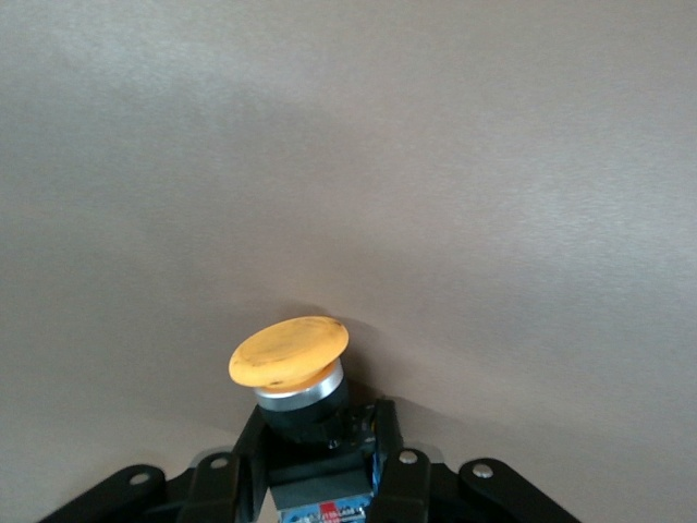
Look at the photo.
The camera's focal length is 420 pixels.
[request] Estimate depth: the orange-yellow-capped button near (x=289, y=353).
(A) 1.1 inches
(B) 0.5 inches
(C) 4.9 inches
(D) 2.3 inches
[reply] C
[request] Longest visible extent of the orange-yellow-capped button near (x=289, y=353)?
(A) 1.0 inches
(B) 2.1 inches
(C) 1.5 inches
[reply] C
